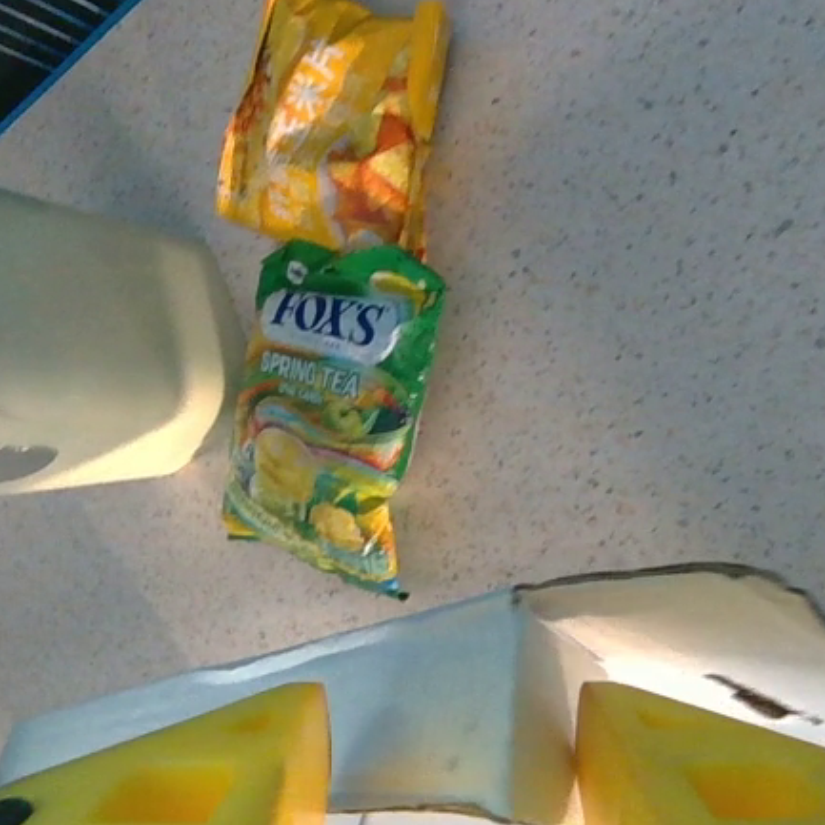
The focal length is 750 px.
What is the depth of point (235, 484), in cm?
39.8
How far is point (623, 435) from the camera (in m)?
0.304
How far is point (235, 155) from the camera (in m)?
0.388
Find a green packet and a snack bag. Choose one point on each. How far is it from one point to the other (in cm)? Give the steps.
Green packet: pixel (343, 340), depth ~ 34.2 cm
Snack bag: pixel (326, 145), depth ~ 34.1 cm
Offset across the image ~ 9.0 cm
Depth offset = 34.2 - 34.1 = 0.1 cm
Total distance = sqrt(offset across the image**2 + depth offset**2) = sqrt(9.0**2 + 0.1**2) = 9.0 cm
